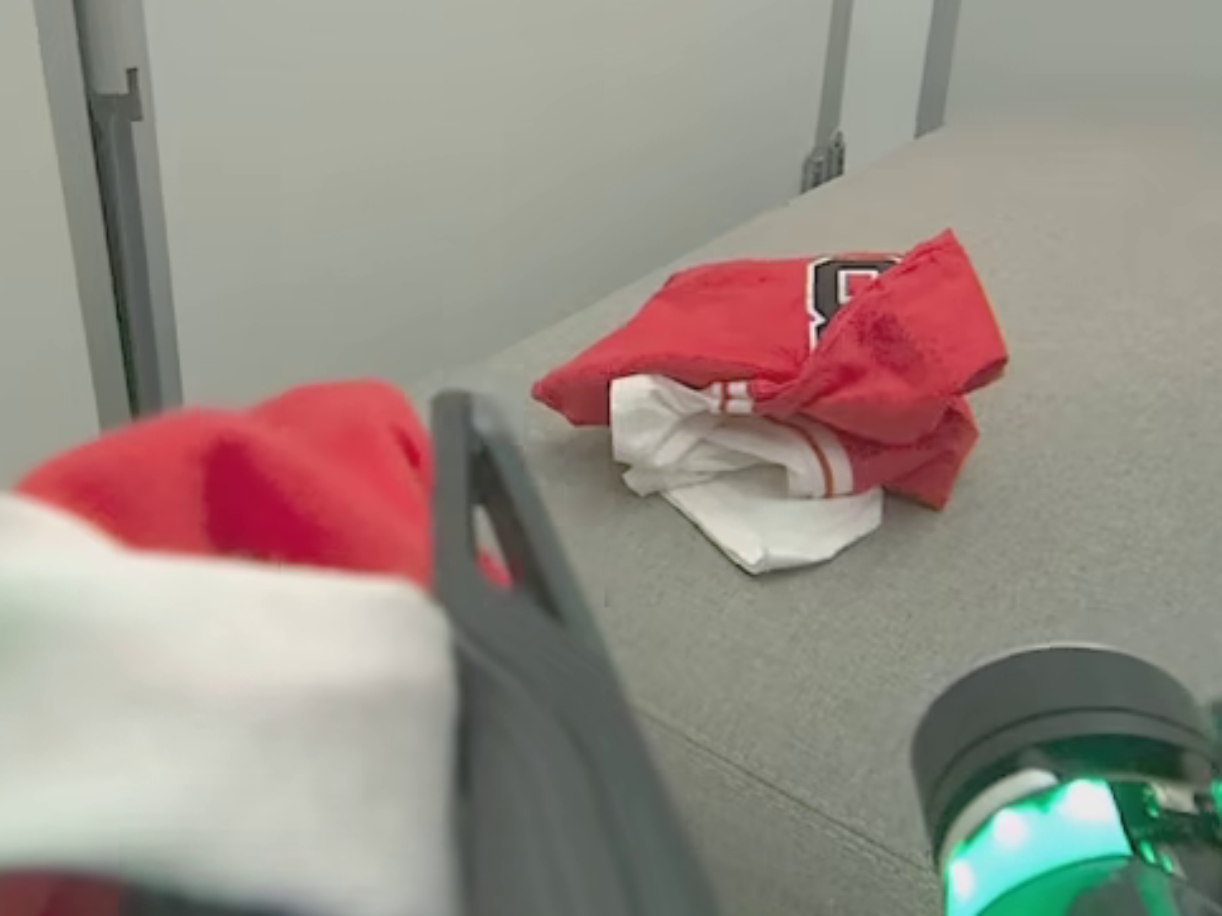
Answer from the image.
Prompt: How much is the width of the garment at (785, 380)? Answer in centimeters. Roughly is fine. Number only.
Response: 17

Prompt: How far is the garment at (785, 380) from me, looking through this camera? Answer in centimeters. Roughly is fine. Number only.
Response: 52

